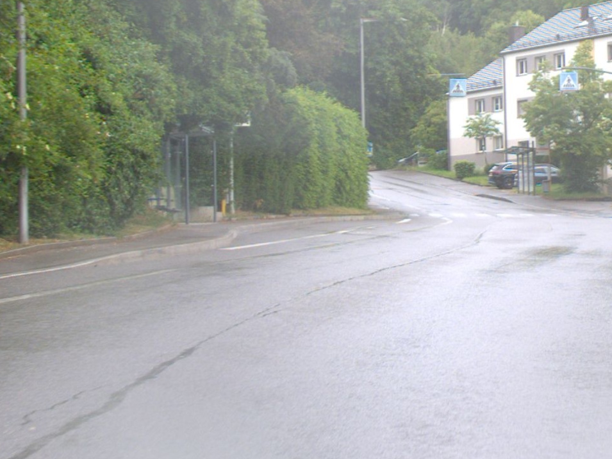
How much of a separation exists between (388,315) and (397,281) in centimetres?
528

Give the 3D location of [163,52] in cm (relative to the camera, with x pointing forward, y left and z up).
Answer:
(3891, 253, 312)

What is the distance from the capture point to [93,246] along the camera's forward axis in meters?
32.0

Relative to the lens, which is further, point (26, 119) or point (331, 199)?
point (331, 199)

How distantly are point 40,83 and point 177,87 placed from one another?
679cm

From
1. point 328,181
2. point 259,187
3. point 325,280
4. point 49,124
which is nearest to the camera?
point 325,280

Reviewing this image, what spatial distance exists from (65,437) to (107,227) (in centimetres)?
2475

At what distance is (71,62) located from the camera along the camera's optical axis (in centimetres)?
3286

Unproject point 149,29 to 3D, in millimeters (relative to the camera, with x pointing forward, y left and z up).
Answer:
(42079, 2996, 3796)

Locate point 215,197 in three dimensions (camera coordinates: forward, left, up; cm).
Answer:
(5883, 243, 87)

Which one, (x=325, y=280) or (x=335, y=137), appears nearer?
(x=325, y=280)

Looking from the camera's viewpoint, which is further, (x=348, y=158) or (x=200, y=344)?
(x=348, y=158)

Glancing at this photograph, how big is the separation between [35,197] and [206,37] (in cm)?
1111

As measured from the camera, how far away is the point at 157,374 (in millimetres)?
14591

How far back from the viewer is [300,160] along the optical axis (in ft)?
226

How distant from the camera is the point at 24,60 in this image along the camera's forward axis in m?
31.0

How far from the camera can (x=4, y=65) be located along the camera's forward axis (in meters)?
28.3

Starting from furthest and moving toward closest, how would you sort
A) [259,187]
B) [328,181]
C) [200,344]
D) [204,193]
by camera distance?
[328,181]
[259,187]
[204,193]
[200,344]

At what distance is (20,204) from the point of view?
32.6m

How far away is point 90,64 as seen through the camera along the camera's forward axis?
36.4 metres

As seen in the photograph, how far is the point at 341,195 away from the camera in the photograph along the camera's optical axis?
3054 inches

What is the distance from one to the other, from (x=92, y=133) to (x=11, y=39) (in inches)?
110

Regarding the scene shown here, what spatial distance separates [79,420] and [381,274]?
1432cm
